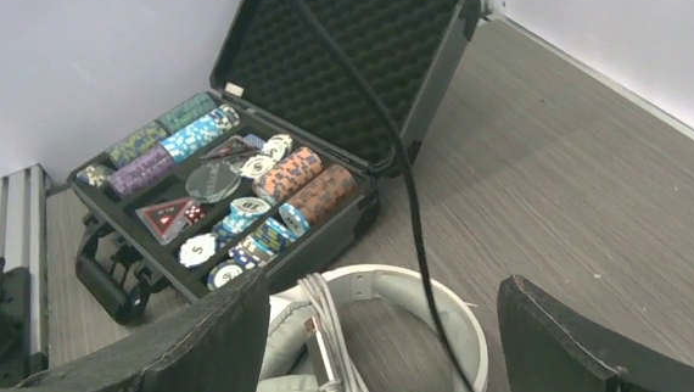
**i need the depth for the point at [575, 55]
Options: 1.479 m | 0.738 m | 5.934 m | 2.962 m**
0.738 m

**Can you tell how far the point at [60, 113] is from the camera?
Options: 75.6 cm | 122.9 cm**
75.6 cm

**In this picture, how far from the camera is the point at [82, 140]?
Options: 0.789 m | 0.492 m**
0.789 m

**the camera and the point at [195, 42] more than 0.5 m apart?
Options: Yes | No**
Yes

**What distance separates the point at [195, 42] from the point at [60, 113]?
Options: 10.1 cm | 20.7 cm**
20.7 cm

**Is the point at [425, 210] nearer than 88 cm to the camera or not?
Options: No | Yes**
Yes

